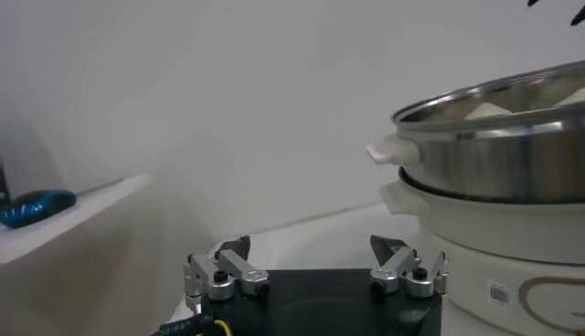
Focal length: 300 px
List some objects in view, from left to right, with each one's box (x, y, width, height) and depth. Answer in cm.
- blue computer mouse: [0, 190, 77, 38]; 39.5 cm
- white electric cooker: [367, 62, 218, 274]; 24.4 cm
- white food piece: [464, 102, 49, 18]; 39.2 cm

